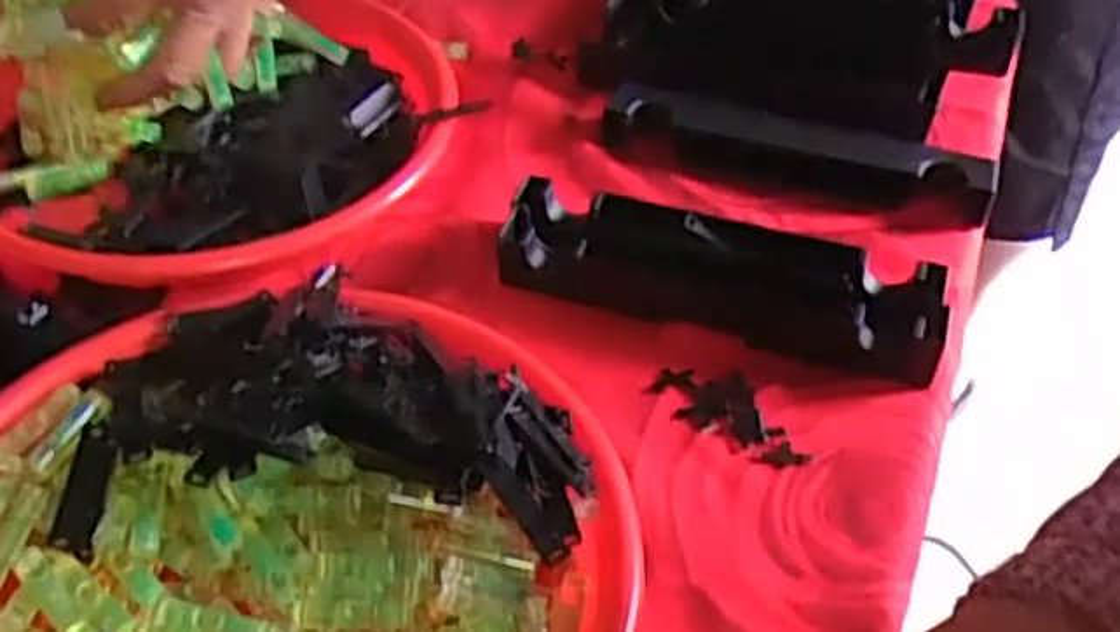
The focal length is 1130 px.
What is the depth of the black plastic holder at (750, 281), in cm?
49.8
